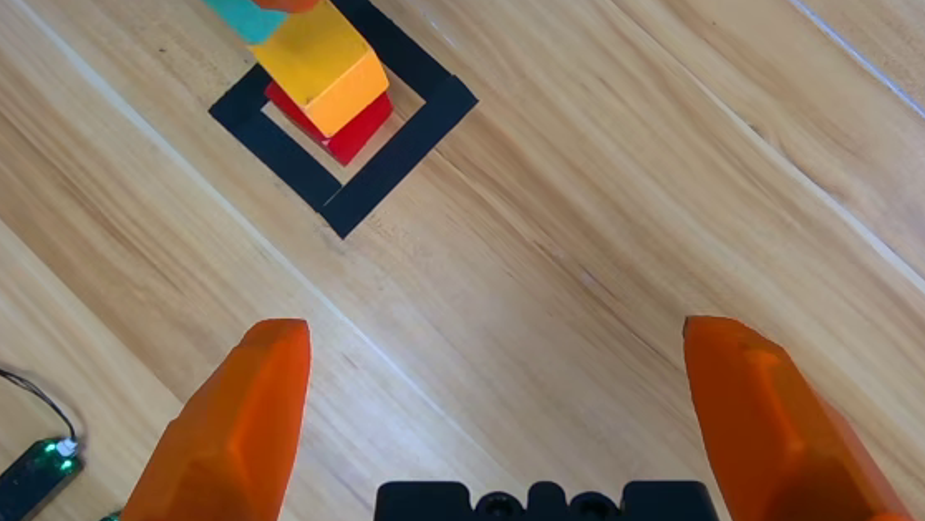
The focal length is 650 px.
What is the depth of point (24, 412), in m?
0.337
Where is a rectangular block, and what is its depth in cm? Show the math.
Location: (319, 58)
Opposite edges: (288, 96), (358, 35)
Apparent size = √((358 - 288)² + (96 - 35)²) = 93 px
Physical size ≈ 3.8 cm
Depth = focal length × physical size / apparent size = 650 × 3.8 / 93 = 26.6 cm
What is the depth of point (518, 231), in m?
0.338
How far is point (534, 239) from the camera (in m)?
0.337
